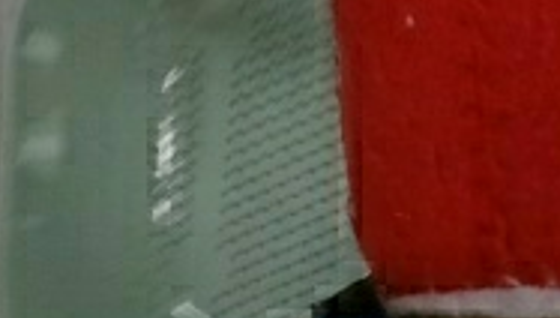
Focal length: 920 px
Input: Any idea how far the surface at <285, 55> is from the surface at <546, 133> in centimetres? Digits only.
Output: 25
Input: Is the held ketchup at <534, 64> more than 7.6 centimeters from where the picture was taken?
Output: Yes.
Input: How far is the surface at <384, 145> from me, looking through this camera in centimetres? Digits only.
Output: 12
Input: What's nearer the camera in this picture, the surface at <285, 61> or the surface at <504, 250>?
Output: surface at <504, 250>
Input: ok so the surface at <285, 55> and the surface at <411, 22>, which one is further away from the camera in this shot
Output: surface at <285, 55>
